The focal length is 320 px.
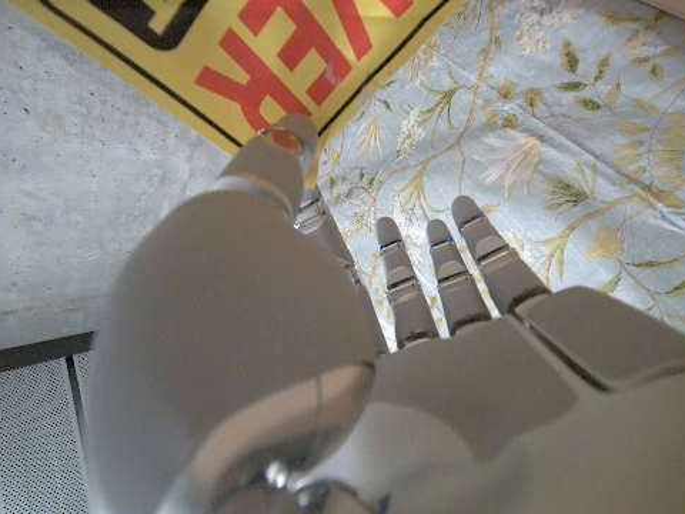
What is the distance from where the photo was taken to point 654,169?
348 mm

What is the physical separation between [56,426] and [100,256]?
20.64 inches

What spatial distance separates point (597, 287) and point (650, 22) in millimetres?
312

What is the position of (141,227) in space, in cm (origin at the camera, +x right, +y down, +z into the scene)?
(-67.8, -9.1, 118.3)

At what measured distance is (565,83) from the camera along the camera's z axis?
1.421ft

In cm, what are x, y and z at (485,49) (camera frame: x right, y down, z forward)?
(24.7, -32.7, 52.6)

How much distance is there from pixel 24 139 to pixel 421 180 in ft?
3.120

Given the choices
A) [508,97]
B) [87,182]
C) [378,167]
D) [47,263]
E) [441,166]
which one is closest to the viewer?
[508,97]

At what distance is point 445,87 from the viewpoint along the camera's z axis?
59.4 cm

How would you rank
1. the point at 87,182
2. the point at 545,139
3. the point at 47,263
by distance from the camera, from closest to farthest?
the point at 545,139 < the point at 87,182 < the point at 47,263

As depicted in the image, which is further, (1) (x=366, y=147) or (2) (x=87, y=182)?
(2) (x=87, y=182)

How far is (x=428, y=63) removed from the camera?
620mm

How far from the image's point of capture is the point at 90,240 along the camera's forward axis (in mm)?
1122

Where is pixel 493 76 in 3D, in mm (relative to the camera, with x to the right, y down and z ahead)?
(258, -282, 520)

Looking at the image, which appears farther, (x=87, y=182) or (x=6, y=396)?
(x=6, y=396)

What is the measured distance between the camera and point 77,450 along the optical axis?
3.672ft

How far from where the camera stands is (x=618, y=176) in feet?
1.228

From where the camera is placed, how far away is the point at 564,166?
423 mm

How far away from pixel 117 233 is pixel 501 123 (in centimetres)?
120.0

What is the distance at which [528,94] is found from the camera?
47.4cm

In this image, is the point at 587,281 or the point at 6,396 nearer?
the point at 587,281

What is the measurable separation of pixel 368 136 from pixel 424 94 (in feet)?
0.575

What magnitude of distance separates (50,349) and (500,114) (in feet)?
5.297
